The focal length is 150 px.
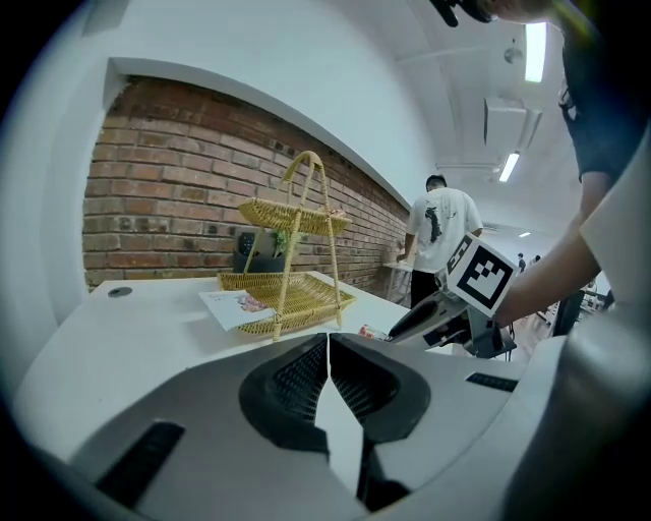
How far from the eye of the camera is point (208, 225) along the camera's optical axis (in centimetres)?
47.9

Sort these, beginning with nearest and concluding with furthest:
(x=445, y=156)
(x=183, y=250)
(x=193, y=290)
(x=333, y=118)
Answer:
(x=193, y=290)
(x=183, y=250)
(x=333, y=118)
(x=445, y=156)

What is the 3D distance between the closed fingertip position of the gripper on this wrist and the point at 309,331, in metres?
0.19

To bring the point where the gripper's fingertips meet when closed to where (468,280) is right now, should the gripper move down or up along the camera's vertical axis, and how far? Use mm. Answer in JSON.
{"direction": "up", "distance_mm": 32}

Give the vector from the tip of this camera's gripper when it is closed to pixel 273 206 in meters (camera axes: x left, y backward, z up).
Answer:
(0.082, -0.090, 0.128)

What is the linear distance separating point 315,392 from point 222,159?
711 mm

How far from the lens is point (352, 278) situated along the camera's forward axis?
1218mm

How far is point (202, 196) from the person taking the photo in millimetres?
444

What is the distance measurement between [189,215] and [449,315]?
72.2 centimetres

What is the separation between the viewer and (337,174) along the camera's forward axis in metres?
0.88

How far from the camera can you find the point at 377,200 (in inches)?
50.33

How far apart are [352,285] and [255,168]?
103.8 centimetres

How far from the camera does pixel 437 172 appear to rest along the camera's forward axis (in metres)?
2.64

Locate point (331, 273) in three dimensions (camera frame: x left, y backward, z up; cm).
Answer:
(-2.9, -101.9, -9.0)

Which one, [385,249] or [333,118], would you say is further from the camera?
[385,249]

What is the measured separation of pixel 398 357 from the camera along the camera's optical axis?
0.07 meters

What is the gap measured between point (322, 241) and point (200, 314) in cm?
73.9

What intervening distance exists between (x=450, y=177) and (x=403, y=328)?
4223 mm

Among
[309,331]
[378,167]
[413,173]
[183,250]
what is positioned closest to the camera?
[309,331]

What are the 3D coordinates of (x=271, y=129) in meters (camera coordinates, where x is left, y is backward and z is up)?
(0.247, -0.542, 0.579)

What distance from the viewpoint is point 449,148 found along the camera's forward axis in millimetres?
2117

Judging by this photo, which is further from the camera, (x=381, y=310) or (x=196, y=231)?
(x=196, y=231)

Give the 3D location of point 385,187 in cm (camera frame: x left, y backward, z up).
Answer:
(-50.1, -120.8, 62.1)

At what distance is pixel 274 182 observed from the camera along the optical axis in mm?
626

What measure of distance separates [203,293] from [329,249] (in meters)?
0.80

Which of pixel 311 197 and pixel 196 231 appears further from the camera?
pixel 311 197

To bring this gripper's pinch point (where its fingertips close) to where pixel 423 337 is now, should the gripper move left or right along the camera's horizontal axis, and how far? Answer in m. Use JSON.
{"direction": "right", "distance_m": 0.120}
